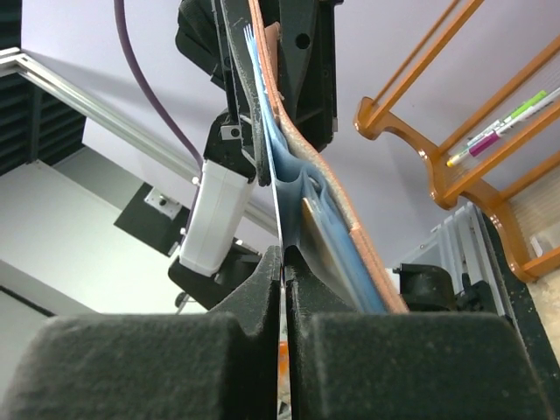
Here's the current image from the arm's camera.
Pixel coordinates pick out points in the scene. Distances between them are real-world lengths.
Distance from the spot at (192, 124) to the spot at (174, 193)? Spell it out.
forty-four centimetres
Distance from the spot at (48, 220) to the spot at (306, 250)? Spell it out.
three hundred twenty-two centimetres
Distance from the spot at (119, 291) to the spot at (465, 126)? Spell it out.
two hundred seventy-one centimetres
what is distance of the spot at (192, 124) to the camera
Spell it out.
seventy centimetres
